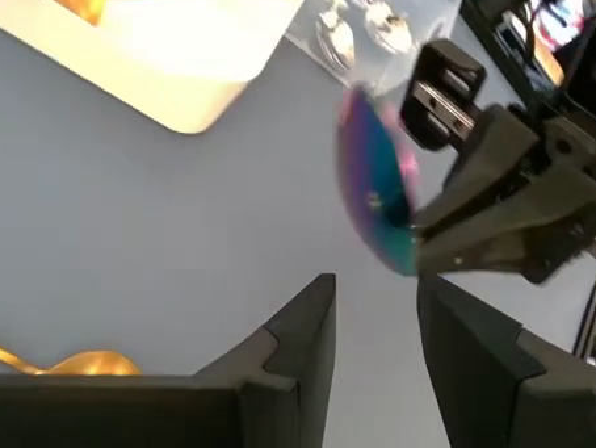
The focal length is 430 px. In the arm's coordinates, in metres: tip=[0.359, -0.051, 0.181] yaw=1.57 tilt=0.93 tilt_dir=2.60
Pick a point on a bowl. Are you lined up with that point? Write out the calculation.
Bowl: pixel (374, 172)
Going straight down, the gripper lands at: (177, 351)
Offset right in the image ≈ 0.001 m
Offset up in the image ≈ 0.035 m
Image right, in the arm's axes = (cos(yaw), sin(yaw)) = (cos(1.57), sin(1.57)) = (0.001, 1.000)
Image up, in the arm's axes = (-sin(yaw), cos(yaw)) = (-1.000, 0.001)
Move = offset right * image right + offset up * image up = 0.001 * (0.001, 1.000) + 0.035 * (-1.000, 0.001) = (-0.035, 0.001) m
Target = tip + move = (0.359, -0.051) + (-0.035, 0.001) = (0.324, -0.050) m
Distance to move = sqrt((-0.035)^2 + 0.001^2) = 0.035 m
Lined up (within 0.02 m)? 0.035 >= 0.02, so no
